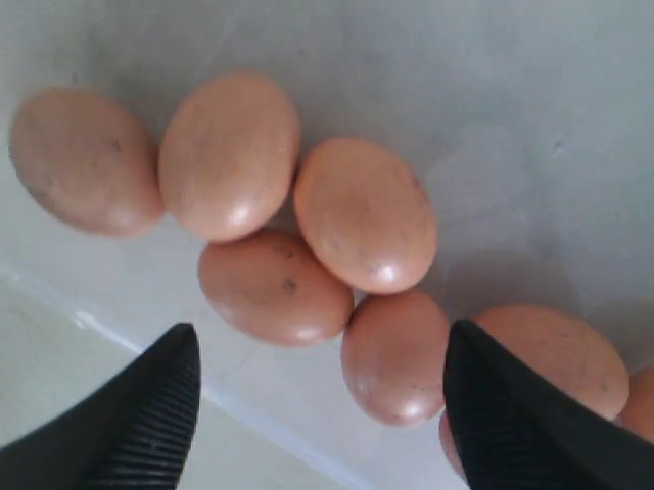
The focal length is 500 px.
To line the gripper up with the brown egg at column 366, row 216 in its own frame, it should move 13 millimeters right and 23 millimeters up.
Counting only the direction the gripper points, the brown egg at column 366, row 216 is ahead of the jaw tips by 35 millimeters.
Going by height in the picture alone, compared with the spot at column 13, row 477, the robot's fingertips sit higher.
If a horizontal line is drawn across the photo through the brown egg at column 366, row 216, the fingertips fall below it.
